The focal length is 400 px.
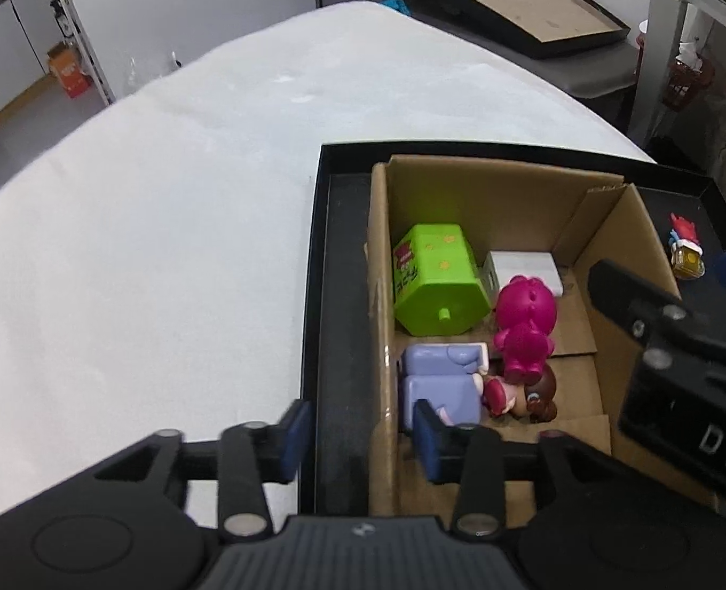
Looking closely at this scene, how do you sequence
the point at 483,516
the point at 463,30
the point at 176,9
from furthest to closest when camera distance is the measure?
the point at 176,9, the point at 463,30, the point at 483,516

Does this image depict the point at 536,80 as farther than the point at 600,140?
Yes

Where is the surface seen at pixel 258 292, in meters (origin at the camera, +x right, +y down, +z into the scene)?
(-0.075, -0.002, 0.281)

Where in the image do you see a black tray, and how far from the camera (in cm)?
(337,278), 27.6 cm

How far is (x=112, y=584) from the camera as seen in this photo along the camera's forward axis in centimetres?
3.7

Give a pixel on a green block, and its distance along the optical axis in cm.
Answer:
[440, 278], 20.4 cm

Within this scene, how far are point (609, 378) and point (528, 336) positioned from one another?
81 mm

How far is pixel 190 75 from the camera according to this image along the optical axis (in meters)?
0.47

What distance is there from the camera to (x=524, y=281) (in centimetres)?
20.8

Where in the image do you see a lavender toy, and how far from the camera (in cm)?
[440,380], 18.7 cm

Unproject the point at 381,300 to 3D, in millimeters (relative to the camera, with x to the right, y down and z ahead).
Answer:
(7, 2, 157)

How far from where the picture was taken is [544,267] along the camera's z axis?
24.3cm

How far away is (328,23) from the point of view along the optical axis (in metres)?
0.51

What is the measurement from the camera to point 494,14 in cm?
47.2

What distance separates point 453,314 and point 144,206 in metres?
0.30

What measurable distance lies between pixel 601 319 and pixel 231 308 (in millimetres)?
256

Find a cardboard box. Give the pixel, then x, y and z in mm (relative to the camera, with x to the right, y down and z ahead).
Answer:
(499,193), at (77, -58, 211)

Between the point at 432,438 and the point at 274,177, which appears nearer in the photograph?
the point at 432,438

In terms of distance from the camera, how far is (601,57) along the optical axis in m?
0.53

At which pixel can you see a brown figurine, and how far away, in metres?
(536, 396), 0.198 metres

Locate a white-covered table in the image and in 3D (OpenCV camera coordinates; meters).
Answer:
(153, 225), at (-0.190, -0.065, 0.323)

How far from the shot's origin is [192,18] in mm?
1071

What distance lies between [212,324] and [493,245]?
0.20 metres
